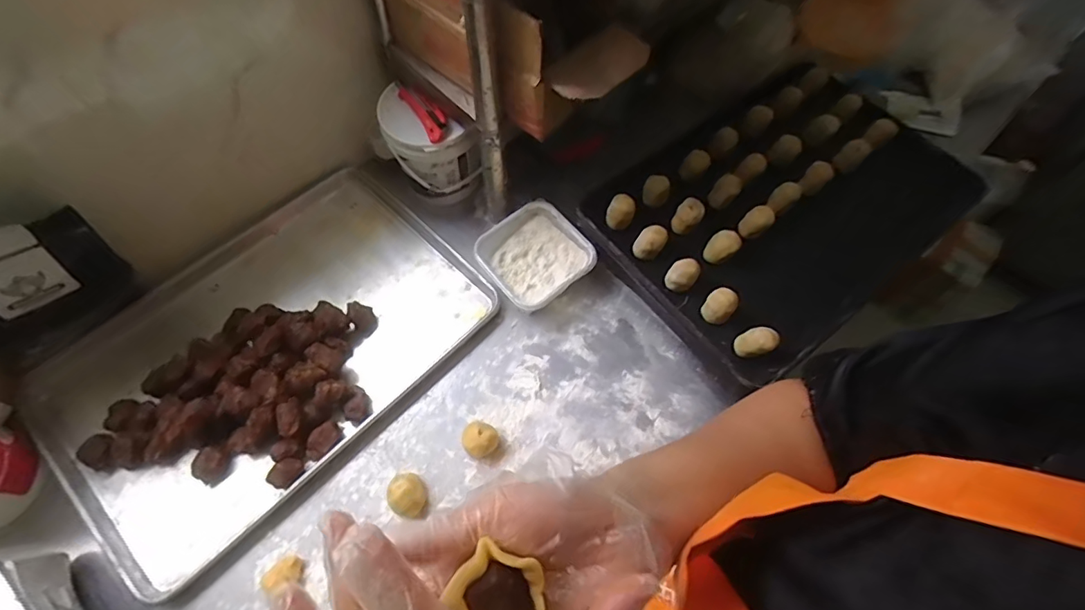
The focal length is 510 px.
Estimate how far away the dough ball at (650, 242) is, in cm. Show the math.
Edge pixels: (662, 226), (637, 259)
True span ~ 6.4 cm
Apparent span = sqrt((662 - 637)**2 + (259 - 226)**2) = 41 px
Distance from the camera = focal length * true span / apparent span = 510 * 6.4 / 41 = 79.6 cm
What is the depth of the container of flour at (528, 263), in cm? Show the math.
Edge pixels: (497, 287), (574, 226)
True span ~ 16.4 cm
Apparent span = sqrt((574 - 497)**2 + (287 - 226)**2) = 98 px
Distance from the camera = focal length * true span / apparent span = 510 * 16.4 / 98 = 85.3 cm
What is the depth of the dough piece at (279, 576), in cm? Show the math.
Edge pixels: (259, 582), (305, 565)
True span ~ 6.1 cm
Apparent span = sqrt((305 - 259)**2 + (582 - 565)**2) = 49 px
Distance from the camera = focal length * true span / apparent span = 510 * 6.1 / 49 = 63.5 cm
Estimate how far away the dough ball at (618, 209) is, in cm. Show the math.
Edge pixels: (620, 193), (620, 230)
True span ~ 5.9 cm
Apparent span = 230 - 193 = 37 px
Distance from the camera = focal length * true span / apparent span = 510 * 5.9 / 37 = 81.3 cm
